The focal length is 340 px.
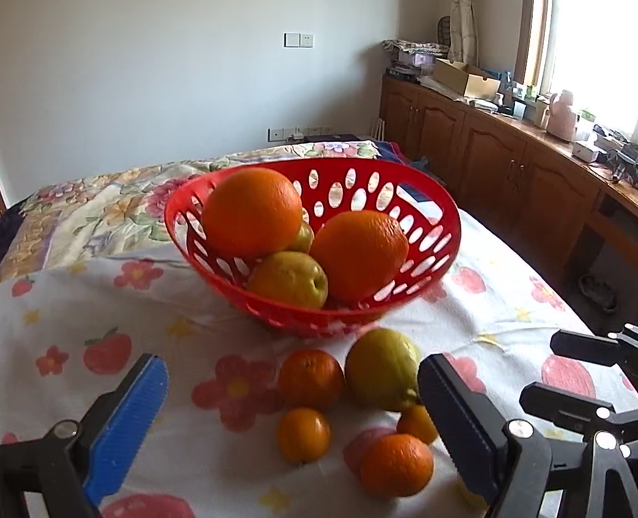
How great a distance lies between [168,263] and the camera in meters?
0.346

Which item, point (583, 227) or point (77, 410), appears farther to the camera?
point (583, 227)

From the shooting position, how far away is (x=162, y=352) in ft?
0.844

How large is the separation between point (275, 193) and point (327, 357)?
132mm

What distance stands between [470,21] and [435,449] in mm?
2145

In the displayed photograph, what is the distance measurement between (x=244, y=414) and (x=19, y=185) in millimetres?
2253

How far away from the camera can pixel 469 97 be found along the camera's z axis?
144.2 centimetres

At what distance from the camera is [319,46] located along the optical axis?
1.734 meters

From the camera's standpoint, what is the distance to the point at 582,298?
1169 mm

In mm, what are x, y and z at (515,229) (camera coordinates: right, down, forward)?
(892, -134, 1352)

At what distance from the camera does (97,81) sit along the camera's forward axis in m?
1.373

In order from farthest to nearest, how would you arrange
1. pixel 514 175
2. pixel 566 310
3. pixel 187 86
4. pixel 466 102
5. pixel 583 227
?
pixel 187 86 → pixel 466 102 → pixel 514 175 → pixel 583 227 → pixel 566 310

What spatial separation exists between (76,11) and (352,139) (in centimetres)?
184.2

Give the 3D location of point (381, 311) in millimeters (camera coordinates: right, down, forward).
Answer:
(38, 32, 204)

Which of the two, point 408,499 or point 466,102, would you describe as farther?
point 466,102

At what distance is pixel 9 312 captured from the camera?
25.4 cm

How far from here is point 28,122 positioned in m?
1.286

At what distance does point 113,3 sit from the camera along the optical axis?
1.133 m

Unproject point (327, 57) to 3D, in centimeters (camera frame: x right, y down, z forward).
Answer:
(6.9, -121.4, 179.6)

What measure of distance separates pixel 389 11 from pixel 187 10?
1216 mm

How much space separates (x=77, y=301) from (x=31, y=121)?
6.219 ft

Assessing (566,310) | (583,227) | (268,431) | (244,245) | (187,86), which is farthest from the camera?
(187,86)
